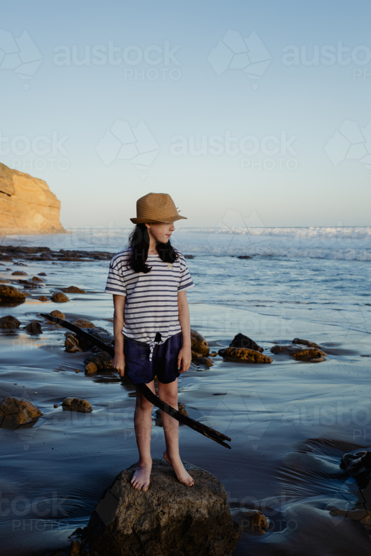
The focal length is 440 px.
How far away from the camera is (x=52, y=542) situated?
2117mm

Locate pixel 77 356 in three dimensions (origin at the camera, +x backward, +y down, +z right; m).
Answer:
(-5.62, 1.01, -1.38)

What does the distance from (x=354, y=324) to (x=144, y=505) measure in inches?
296

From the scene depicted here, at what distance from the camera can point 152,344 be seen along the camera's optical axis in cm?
238

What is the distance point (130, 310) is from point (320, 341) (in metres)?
5.55

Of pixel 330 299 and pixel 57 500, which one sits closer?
pixel 57 500

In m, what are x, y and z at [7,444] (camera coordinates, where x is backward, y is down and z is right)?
(-3.01, 1.14, -1.22)

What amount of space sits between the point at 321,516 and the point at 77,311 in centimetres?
698

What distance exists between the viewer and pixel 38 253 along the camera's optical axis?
32.3m

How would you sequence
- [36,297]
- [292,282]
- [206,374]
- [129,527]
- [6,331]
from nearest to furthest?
[129,527] → [206,374] → [6,331] → [36,297] → [292,282]

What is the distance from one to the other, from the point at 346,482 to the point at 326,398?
1.54m

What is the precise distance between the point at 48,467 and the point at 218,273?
58.4ft

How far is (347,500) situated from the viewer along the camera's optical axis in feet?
8.53

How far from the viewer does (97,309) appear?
9180mm

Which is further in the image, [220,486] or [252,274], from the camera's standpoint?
[252,274]

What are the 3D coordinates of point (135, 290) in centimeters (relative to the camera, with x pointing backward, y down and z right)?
(-243, 7, -27)

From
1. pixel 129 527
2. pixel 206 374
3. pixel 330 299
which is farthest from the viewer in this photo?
pixel 330 299

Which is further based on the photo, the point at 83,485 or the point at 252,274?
the point at 252,274

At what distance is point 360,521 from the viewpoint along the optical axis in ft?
7.84

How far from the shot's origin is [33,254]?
30.4 meters

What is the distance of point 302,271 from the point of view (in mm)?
21922

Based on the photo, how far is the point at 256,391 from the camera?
454 cm

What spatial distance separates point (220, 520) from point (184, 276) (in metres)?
1.29
